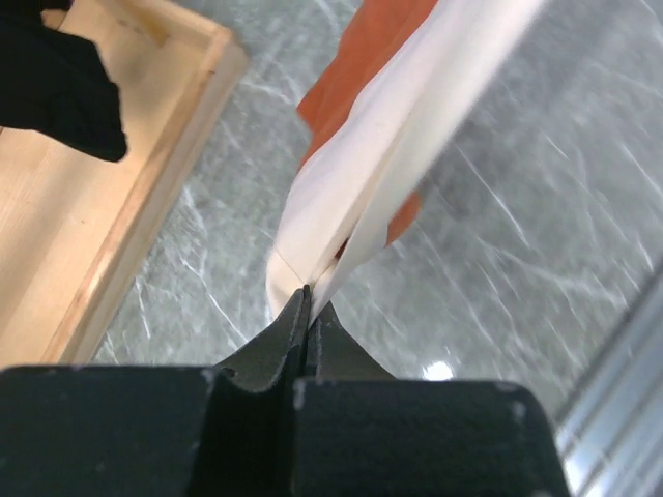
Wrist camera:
Does the camera see pixel (39,261) at a greater distance than pixel (565,420)? yes
Camera-to-pixel (649,152) range? 381 mm
What's the camera's distance to pixel (624,458)? 360 mm
Let me know the depth of pixel (301,343). 95 mm
At what distance from the camera does pixel (209,331) appear? 413 mm
